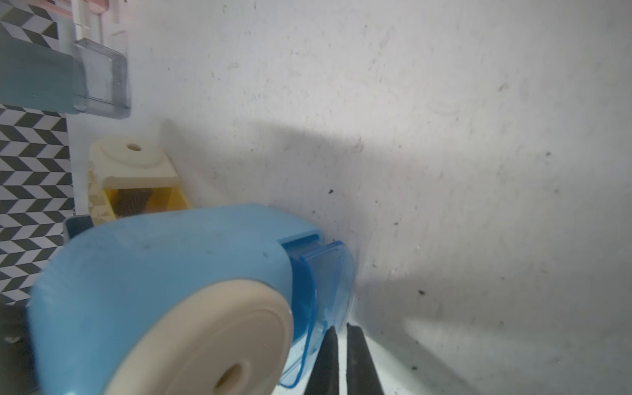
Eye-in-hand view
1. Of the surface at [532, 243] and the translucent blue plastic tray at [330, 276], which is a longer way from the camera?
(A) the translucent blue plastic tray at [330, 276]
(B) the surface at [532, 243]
A
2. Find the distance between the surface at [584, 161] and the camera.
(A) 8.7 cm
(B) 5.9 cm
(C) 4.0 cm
B
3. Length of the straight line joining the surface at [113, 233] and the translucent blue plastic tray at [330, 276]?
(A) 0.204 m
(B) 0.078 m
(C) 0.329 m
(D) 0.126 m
B
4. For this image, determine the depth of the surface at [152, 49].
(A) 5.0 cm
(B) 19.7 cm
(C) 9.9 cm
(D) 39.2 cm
B
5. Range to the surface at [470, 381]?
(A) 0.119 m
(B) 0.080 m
B
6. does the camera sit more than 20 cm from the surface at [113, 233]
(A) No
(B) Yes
A
